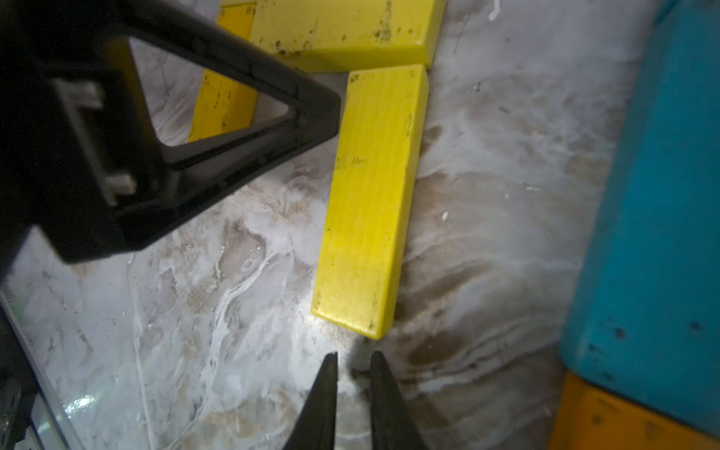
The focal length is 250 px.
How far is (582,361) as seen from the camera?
0.203 ft

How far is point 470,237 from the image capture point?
3.45 inches

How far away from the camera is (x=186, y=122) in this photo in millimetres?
165

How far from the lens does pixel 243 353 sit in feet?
0.416

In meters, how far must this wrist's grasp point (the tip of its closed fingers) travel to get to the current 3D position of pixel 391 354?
0.014

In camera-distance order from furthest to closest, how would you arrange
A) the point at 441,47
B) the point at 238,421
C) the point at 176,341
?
the point at 176,341 → the point at 238,421 → the point at 441,47

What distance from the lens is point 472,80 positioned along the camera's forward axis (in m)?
0.092

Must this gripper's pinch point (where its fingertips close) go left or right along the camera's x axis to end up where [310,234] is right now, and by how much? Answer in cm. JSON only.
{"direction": "left", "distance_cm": 2.1}

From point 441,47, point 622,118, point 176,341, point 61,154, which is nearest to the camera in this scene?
point 61,154

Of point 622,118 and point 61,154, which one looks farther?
point 622,118

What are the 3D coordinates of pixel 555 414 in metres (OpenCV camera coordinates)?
(0.059, 0.052, 0.074)

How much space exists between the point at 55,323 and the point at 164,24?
0.305 m

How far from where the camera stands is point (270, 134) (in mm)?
93

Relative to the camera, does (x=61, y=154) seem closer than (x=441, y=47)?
Yes

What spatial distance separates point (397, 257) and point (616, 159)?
2.65 inches

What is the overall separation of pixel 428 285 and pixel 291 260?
2.48 inches

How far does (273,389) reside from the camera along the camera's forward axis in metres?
0.117

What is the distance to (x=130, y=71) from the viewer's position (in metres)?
0.055

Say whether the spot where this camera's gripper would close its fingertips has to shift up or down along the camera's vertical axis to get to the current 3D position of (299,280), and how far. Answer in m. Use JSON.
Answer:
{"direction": "up", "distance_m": 0.026}

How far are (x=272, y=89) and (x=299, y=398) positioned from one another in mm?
115

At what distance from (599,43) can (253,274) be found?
0.156 meters

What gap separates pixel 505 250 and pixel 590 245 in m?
0.021

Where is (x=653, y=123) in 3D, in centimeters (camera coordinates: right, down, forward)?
(7.2, -2.2, 6.0)

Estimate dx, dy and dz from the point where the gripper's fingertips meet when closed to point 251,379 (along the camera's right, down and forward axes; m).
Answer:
(-0.051, 0.021, 0.028)

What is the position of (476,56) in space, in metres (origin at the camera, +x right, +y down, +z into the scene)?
(0.044, -0.057, 0.092)

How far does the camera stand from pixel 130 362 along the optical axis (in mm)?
168

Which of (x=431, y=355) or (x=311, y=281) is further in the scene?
(x=311, y=281)
